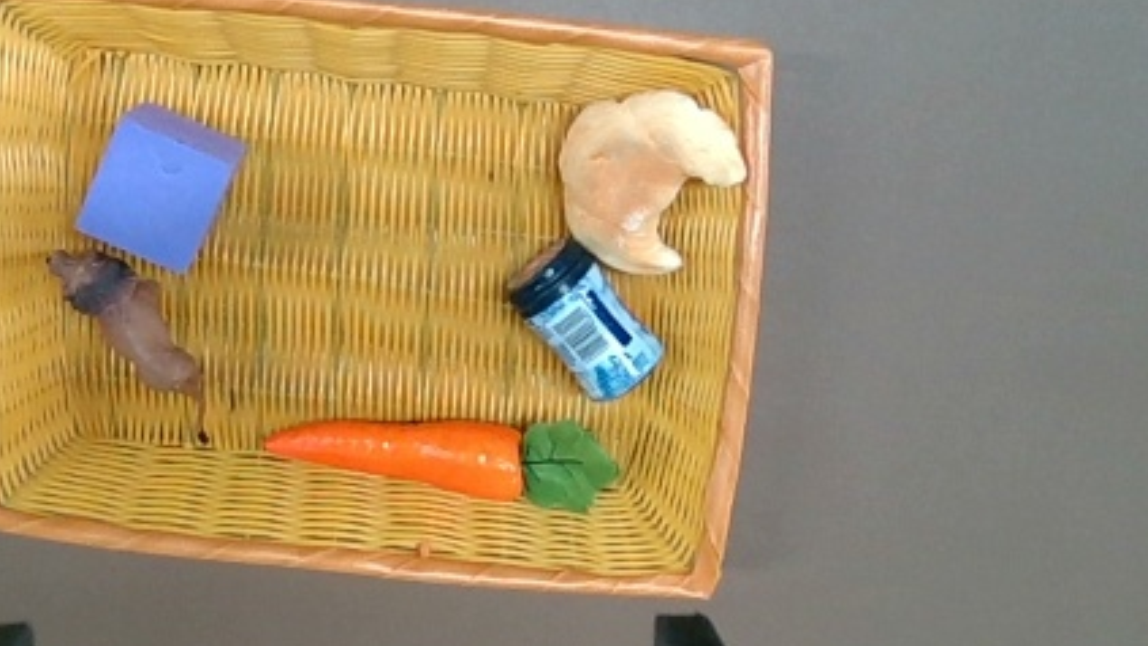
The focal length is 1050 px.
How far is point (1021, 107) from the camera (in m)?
0.565
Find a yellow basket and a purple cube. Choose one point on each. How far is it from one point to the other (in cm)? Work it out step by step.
Yellow basket: at (397, 191), depth ~ 57.1 cm
Purple cube: at (169, 166), depth ~ 50.9 cm
Gap across the image ~ 11.0 cm
Depth gap = 57.1 - 50.9 = 6.2 cm
Total distance = sqrt(gap across the image**2 + depth gap**2) = sqrt(11.0**2 + 6.2**2) = 12.6 cm
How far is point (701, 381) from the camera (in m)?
0.547
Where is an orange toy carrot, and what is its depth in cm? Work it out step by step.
Pixel: (470, 457)
Opposite edges: (294, 460), (522, 460)
Apparent size = 522 - 294 = 228 px
True size ~ 12.6 cm
Distance from the camera = focal length * true size / apparent size = 1050 * 12.6 / 228 = 58.0 cm
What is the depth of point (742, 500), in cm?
59.7
